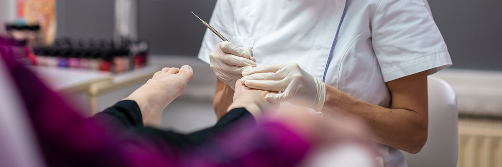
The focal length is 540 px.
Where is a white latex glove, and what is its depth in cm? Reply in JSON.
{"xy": [288, 84], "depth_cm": 106.0}
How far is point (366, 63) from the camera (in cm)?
126.1
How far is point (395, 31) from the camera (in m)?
1.214
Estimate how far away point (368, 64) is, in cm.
126.3
